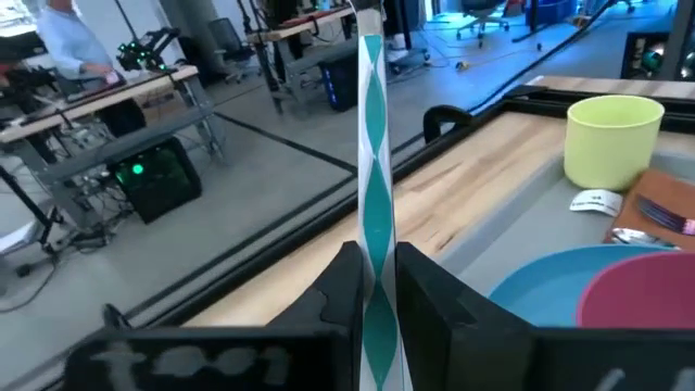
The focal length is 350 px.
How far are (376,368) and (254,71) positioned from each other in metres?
6.467

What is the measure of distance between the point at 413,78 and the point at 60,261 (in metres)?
3.660

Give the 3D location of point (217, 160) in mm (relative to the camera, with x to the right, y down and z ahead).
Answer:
(-1253, -369, 3334)

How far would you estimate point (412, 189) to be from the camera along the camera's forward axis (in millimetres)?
526

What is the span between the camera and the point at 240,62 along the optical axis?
5.939m

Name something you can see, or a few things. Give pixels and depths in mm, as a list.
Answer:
- yellow-green cup (614, 141): 370 mm
- teal-and-white striped straw (370, 163): 100 mm

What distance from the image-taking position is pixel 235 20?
5.702 meters

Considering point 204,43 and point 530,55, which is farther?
point 204,43

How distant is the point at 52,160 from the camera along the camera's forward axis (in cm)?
250.8

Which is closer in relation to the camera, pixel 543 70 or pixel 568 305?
pixel 568 305

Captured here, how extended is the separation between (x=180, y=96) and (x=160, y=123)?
1.148ft

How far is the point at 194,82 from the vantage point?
2.816 m

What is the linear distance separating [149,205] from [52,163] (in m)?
0.690

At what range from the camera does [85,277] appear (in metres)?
2.198

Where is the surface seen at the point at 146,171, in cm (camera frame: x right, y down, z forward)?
(-147.9, -20.4, 253.8)

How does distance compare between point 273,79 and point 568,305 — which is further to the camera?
point 273,79

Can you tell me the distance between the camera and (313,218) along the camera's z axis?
0.493m

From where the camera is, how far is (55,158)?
8.337ft
